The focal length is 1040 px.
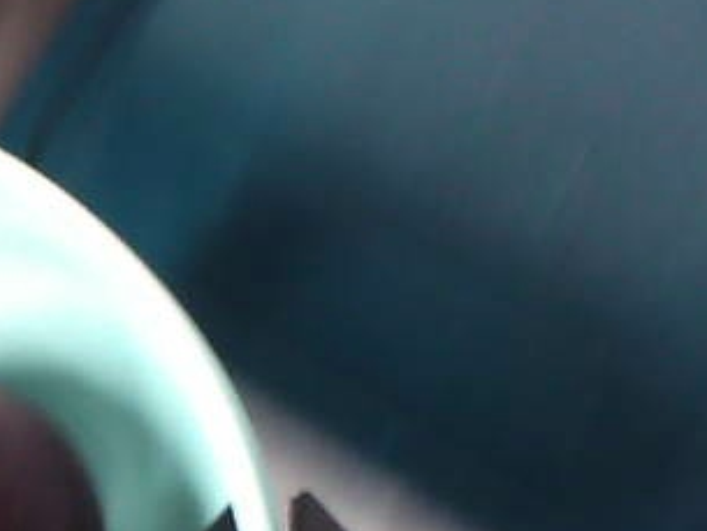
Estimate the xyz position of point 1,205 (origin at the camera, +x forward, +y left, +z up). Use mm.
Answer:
(121, 42, 7)

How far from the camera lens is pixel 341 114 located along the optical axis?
25.7 cm

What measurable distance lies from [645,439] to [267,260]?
0.093m

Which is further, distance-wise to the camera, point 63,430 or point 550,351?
point 550,351

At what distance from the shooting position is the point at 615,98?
248 mm

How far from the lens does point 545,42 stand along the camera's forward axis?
0.253m

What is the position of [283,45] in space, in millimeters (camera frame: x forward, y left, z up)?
(263, 18, 56)

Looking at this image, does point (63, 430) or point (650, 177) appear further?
point (650, 177)

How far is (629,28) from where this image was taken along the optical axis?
0.824 ft

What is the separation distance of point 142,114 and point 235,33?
3.2 centimetres

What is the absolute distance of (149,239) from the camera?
0.256m

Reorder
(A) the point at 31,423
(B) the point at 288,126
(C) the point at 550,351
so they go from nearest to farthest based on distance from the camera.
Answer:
(A) the point at 31,423, (C) the point at 550,351, (B) the point at 288,126

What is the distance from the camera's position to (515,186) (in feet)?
0.807

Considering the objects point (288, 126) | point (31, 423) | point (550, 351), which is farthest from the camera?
point (288, 126)

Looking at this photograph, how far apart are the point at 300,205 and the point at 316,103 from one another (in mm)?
26

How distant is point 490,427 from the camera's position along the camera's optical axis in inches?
9.19

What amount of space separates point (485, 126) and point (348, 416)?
0.076 meters

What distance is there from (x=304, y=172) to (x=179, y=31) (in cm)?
5.3

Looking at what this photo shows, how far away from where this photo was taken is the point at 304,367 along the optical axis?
0.242 metres

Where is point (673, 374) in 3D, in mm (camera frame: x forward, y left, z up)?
(231, -68, -23)

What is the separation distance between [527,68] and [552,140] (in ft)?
0.062

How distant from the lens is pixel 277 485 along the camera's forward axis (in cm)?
23.8

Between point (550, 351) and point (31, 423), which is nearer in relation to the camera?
point (31, 423)
